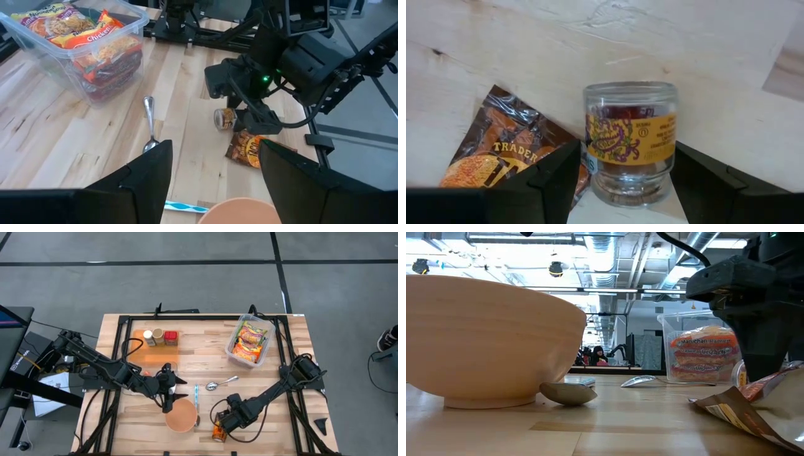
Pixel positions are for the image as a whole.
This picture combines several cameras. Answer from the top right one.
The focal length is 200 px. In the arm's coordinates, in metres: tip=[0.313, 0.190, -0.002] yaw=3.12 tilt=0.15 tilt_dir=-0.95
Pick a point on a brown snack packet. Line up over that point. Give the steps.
Brown snack packet: pixel (499, 155)
Where the gripper would land: (625, 147)
Gap right in the picture ≈ -0.076 m
Gap up in the picture ≈ -0.010 m
Picture right, in the arm's axes = (cos(yaw), sin(yaw)) = (cos(3.12), sin(3.12)) = (-1.000, 0.022)
Picture up, in the arm's axes = (-sin(yaw), cos(yaw)) = (-0.022, -1.000)
Move = gap right × picture right + gap up × picture up = -0.076 × (-1.000, 0.022) + (-0.010) × (-0.022, -1.000) = (0.076, 0.008) m
New position = tip + move = (0.313, 0.190) + (0.076, 0.008) = (0.389, 0.198) m
Distance to move = √(0.076² + 0.008²) = 0.076 m
Lined up already (within 0.02 m)? 0.076 ≥ 0.02, so no
